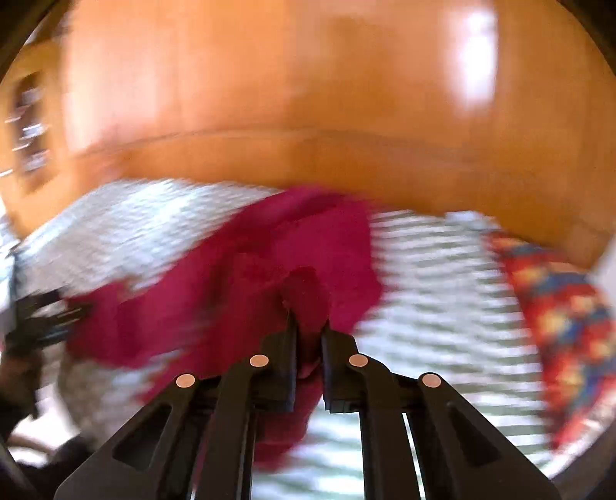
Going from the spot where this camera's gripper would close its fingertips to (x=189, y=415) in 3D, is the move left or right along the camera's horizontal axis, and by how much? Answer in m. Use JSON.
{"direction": "left", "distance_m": 0.037}

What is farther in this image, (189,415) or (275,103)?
(275,103)

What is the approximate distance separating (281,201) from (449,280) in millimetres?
355

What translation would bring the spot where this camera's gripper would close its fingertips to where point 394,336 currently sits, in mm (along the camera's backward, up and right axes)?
(-157, -67, 112)

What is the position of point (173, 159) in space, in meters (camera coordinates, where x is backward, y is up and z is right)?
(-0.584, 0.292, -0.400)

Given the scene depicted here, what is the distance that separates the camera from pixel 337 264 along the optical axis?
1.181ft

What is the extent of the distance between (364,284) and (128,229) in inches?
19.74

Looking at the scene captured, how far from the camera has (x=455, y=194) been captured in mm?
488

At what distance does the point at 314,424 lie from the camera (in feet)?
0.642

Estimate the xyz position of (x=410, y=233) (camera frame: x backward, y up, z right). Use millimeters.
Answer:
(-453, 49, 209)

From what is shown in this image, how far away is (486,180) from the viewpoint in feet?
1.439

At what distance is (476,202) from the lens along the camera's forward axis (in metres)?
0.483

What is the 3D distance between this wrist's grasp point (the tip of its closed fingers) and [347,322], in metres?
0.184

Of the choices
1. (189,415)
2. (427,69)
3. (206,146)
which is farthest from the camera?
(206,146)

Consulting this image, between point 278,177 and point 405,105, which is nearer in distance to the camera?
point 405,105

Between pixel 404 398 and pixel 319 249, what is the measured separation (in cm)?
31.8

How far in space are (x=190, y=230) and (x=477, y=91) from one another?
67.5 centimetres

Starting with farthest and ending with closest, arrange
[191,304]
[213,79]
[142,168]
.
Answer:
[142,168] > [213,79] > [191,304]

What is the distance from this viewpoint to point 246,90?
0.436 m

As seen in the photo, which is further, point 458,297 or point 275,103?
point 275,103

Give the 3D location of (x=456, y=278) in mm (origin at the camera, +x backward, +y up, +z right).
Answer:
(-368, -37, 267)

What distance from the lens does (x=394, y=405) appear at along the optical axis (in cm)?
5.6

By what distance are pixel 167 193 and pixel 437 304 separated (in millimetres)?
672

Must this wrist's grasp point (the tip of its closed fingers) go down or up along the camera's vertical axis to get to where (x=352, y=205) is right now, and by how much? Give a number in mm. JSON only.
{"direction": "up", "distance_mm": 151}

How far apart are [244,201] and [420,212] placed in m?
0.429

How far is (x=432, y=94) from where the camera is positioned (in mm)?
356

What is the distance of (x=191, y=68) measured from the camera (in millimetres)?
399
